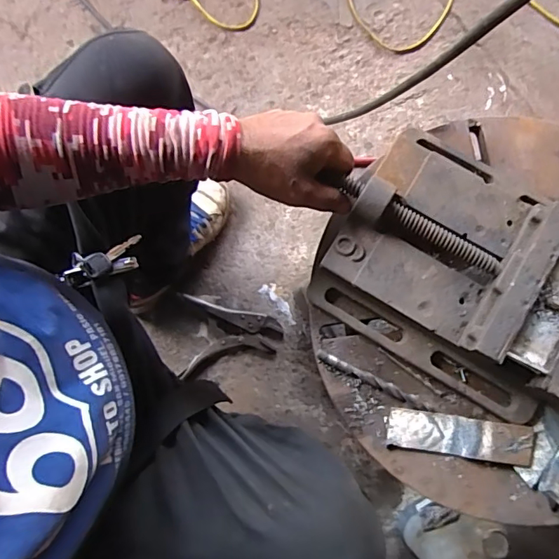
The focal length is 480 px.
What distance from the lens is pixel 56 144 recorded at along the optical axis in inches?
13.98

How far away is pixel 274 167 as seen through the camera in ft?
1.283

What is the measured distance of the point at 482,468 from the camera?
442mm

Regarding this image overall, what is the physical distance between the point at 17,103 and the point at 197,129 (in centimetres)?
13.3

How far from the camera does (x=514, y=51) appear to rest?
0.940 metres

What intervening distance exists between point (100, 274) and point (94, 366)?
13.6cm

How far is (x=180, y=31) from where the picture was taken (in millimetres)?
988

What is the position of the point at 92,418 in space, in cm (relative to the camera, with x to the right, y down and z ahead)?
(-13.5, 10.1, 34.5)

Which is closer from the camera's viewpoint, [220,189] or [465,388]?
[465,388]

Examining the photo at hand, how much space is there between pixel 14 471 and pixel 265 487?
8.19 inches

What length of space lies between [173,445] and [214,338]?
413mm

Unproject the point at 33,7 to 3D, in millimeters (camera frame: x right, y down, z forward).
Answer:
(-520, -575, 1008)

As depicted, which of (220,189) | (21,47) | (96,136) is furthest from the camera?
(21,47)

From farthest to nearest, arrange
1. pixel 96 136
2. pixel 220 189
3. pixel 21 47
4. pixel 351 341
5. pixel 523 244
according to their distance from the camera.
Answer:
pixel 21 47, pixel 220 189, pixel 351 341, pixel 523 244, pixel 96 136

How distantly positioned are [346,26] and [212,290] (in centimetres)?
60.0

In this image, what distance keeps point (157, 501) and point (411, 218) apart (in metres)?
0.346

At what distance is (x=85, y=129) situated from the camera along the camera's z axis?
0.362 m

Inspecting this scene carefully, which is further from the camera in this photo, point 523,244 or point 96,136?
point 523,244

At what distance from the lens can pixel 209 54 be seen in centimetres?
97.7

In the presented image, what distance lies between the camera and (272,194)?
0.404 metres

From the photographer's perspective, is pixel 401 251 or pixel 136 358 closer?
pixel 401 251

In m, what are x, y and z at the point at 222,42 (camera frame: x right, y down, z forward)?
(-0.118, -0.485, 0.977)

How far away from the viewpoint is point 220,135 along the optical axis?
0.377m
